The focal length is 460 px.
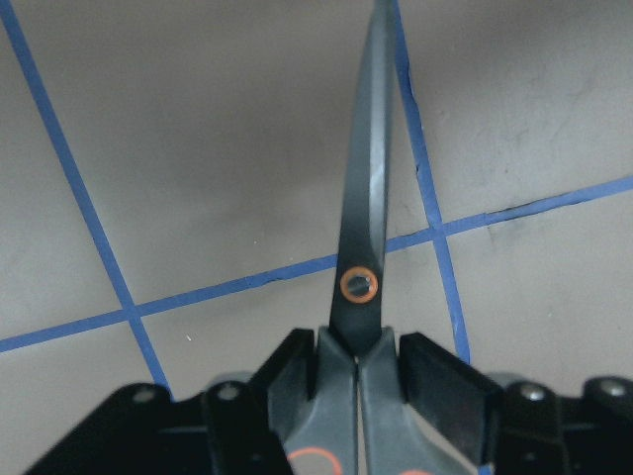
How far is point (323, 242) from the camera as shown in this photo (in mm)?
339

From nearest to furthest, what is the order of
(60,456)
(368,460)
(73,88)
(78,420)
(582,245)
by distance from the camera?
(60,456)
(368,460)
(73,88)
(582,245)
(78,420)

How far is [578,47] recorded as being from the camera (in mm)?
310

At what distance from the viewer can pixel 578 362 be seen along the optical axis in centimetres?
37.5

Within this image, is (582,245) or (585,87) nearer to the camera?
(585,87)

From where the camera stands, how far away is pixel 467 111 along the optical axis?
318 mm

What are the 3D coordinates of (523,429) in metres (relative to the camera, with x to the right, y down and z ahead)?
(0.039, 0.038, 0.089)

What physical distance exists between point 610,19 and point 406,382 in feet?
0.990

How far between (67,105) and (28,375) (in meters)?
0.211

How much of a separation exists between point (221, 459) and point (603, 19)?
0.355 m

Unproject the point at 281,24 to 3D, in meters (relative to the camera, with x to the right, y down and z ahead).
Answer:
(-0.028, -0.137, 0.299)

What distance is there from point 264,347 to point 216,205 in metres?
0.117

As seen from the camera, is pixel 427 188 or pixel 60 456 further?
pixel 427 188

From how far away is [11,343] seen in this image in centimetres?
35.1

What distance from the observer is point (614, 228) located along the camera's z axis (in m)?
0.345

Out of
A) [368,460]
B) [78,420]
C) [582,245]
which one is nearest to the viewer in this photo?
[368,460]

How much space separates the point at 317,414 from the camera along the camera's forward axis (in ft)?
0.442

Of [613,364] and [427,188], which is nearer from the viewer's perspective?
[427,188]

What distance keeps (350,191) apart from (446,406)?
0.065 meters

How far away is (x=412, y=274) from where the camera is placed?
348 millimetres

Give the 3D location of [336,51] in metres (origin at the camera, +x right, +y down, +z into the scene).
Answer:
(0.008, -0.121, 0.305)

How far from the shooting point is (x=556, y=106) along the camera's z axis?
0.320m

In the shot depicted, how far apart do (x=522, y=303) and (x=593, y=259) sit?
6.2cm
